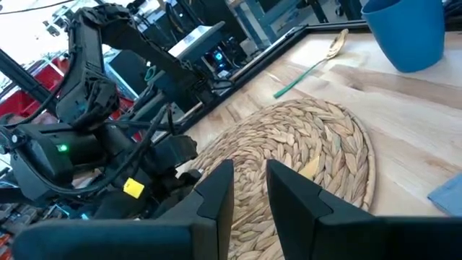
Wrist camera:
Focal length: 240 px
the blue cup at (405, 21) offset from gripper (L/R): 7 inches right
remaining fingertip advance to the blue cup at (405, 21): 8 inches
